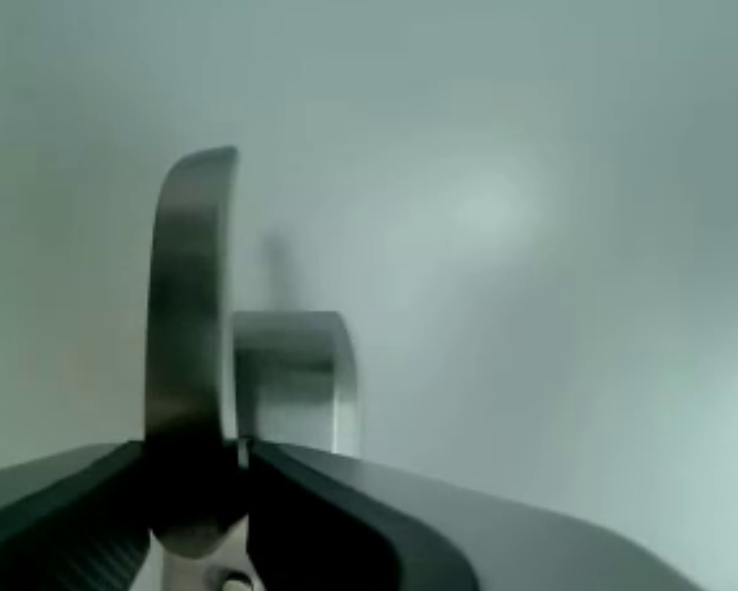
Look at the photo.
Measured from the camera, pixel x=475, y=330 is 15.8 centimeters away.
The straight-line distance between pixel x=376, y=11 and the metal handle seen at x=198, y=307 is 18.0 centimeters.
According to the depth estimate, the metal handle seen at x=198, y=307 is 7.8 centimeters from the camera.
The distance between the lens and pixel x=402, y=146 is 16.5 centimeters.
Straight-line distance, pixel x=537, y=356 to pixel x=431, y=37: 14.5 centimeters.
